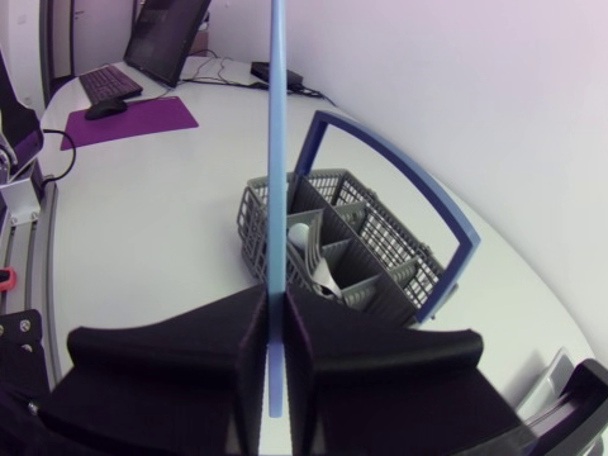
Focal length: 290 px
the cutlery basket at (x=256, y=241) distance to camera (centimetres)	32
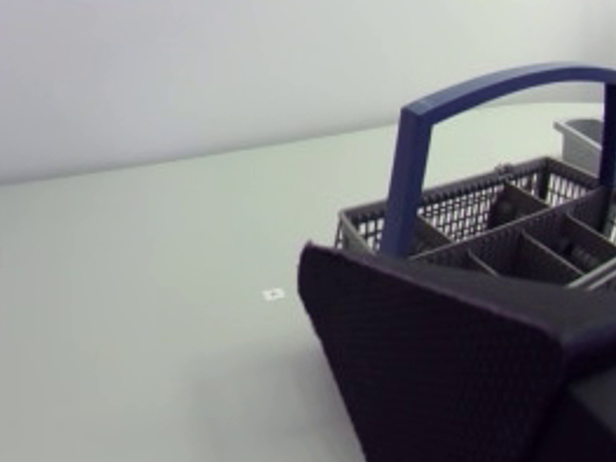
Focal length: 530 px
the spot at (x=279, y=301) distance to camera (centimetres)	47
